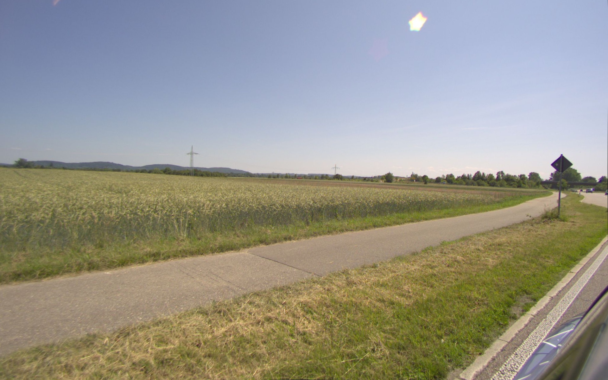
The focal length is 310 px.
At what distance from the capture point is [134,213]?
883 centimetres

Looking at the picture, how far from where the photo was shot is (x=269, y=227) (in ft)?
32.2

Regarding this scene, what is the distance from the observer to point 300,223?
1055 cm

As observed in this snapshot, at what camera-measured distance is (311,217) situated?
11876 mm

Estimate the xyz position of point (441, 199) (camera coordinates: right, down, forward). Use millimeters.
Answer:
(8717, 803, 19400)

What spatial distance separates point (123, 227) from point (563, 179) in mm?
17321

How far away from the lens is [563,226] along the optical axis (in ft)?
39.5

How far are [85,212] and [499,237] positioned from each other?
450 inches

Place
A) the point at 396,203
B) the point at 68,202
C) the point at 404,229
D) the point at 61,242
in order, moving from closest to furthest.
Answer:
the point at 61,242, the point at 68,202, the point at 404,229, the point at 396,203

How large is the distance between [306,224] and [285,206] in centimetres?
153

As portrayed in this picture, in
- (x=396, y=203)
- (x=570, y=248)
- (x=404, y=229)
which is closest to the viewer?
(x=570, y=248)

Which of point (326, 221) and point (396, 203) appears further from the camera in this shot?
point (396, 203)

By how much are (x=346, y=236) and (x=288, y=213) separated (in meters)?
2.42

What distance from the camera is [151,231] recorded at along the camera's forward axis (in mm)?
8055

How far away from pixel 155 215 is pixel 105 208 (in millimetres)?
1393

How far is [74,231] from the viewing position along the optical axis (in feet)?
22.4

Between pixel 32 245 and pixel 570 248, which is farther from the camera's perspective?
pixel 570 248

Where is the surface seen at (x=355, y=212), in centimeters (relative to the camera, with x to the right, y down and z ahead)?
(239, 106, 1340)

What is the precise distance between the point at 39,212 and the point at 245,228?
16.7 ft

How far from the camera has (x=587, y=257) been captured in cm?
702

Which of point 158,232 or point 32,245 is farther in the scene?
point 158,232

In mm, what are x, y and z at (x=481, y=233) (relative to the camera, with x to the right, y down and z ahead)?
(5724, 1426, 9926)

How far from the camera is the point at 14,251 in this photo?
20.0ft
